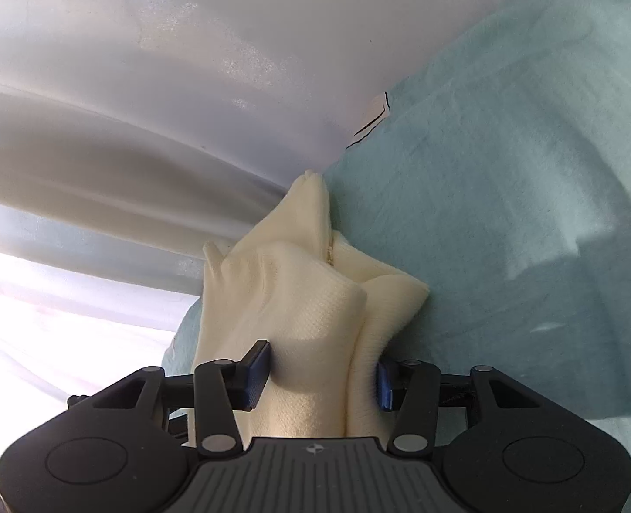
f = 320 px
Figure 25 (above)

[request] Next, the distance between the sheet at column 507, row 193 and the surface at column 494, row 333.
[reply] 6.1 centimeters.
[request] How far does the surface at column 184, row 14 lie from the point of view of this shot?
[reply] 21.7 centimeters.
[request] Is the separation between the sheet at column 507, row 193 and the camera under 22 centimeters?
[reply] Yep.
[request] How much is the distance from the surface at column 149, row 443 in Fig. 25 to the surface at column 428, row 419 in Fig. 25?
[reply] 5.9 centimeters.
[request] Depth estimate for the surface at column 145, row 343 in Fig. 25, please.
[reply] 84.1 centimeters.
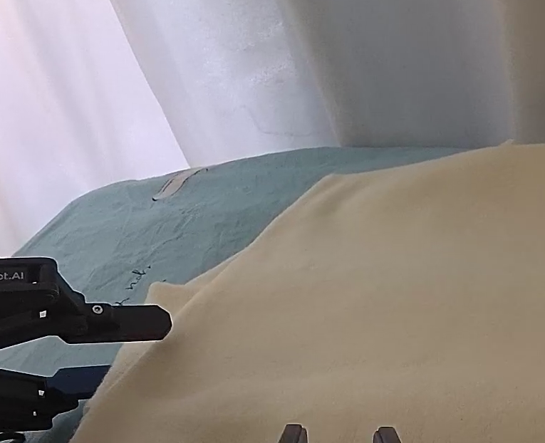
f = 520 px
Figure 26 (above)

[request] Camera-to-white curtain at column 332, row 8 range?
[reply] 42.5 centimeters.
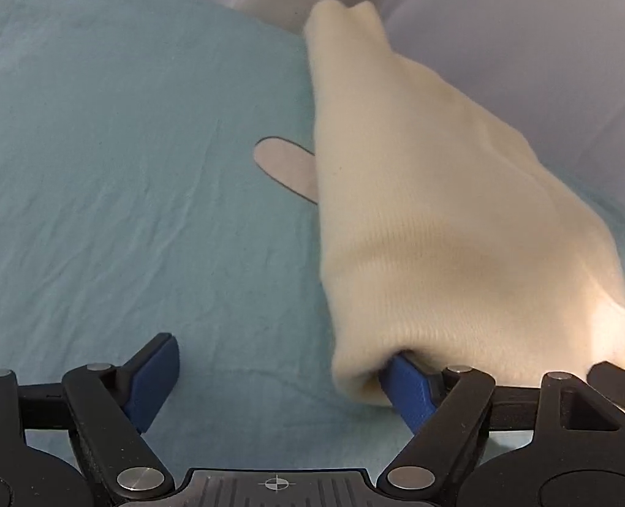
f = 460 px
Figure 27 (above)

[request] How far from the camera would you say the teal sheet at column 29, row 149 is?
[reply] 18.3 centimeters.
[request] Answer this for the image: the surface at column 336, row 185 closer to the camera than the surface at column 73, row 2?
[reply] Yep.
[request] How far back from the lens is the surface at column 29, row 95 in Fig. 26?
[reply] 67.3 centimeters.
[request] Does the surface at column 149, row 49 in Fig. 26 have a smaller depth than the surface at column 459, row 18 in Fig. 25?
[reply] Nope.
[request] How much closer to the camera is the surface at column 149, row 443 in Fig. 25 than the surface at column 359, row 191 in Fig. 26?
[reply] 28.7 centimeters.
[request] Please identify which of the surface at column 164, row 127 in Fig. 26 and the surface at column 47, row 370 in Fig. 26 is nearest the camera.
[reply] The surface at column 47, row 370 in Fig. 26.
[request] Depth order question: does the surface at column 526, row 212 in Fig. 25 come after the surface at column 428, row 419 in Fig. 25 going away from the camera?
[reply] Yep.
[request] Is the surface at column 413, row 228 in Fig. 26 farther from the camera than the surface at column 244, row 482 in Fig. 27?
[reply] Yep.
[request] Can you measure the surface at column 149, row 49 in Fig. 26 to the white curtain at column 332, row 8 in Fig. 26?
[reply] 22.5 centimeters.
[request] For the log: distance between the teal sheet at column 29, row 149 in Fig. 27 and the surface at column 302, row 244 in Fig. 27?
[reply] 13.8 centimeters.
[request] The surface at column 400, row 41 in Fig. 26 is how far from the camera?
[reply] 41.3 centimeters.
